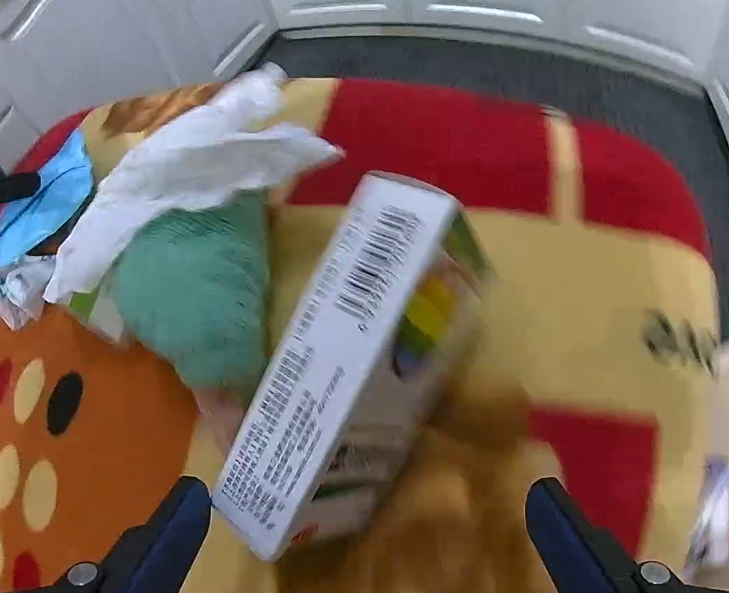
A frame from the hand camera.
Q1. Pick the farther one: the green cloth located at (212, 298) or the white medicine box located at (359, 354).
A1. The green cloth

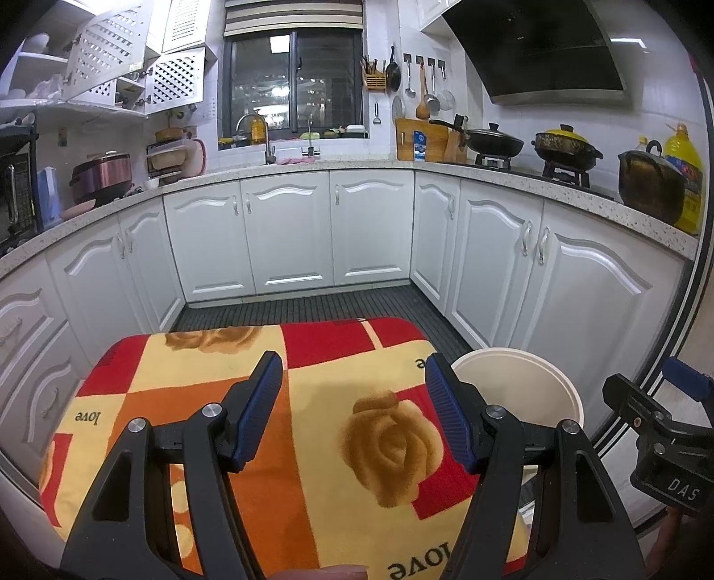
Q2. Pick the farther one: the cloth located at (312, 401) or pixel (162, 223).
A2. Pixel (162, 223)

